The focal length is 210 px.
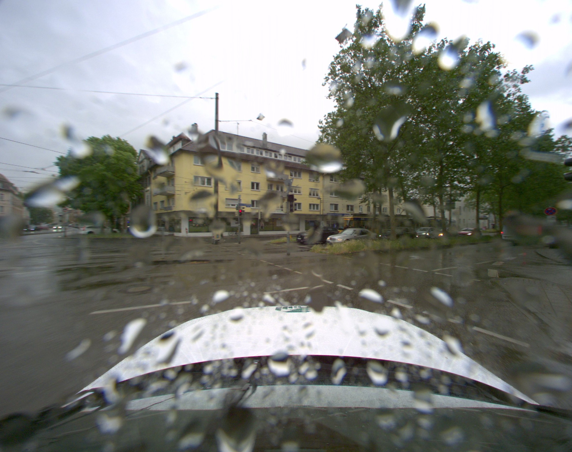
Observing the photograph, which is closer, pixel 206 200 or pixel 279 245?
pixel 279 245

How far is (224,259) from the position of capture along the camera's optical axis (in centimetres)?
948

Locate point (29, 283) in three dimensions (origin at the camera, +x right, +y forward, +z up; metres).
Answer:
(-6.71, 5.52, -1.50)

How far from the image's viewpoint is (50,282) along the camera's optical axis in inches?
219

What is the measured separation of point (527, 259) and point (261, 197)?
94.9 feet

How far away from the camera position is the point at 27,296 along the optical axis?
4.50 m

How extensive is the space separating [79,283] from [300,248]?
11.3 metres

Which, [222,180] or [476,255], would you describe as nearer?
[476,255]

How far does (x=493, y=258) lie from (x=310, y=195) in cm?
2973

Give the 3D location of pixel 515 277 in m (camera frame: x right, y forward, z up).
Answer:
(6.53, 6.19, -1.50)

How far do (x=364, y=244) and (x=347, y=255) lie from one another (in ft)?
6.09

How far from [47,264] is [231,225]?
23.2 metres

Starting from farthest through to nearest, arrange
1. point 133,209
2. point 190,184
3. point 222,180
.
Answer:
1. point 133,209
2. point 222,180
3. point 190,184

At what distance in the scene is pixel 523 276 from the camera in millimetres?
6663

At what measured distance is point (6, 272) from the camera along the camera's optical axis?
6.80 meters

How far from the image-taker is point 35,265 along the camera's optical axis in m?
8.13

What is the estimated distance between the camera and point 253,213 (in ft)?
106

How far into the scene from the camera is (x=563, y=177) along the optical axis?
13.0 feet

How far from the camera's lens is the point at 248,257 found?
10.2 meters

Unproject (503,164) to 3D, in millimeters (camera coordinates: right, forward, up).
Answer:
(23044, 23147, 6463)

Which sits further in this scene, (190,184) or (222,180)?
(222,180)

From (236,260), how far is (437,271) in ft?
25.8

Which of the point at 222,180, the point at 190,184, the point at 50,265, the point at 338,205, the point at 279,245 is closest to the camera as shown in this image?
the point at 50,265
